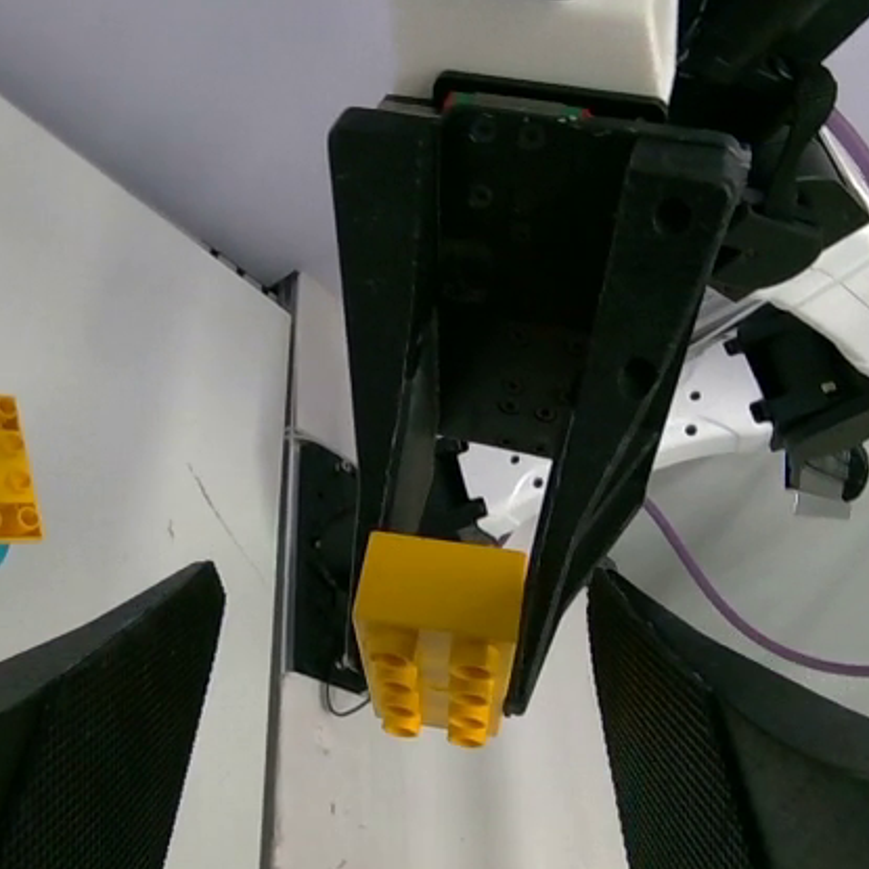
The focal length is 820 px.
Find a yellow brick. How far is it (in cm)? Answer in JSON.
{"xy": [438, 602], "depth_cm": 15.6}
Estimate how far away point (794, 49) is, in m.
0.226
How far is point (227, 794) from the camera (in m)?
0.484
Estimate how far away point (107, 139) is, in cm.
63.5
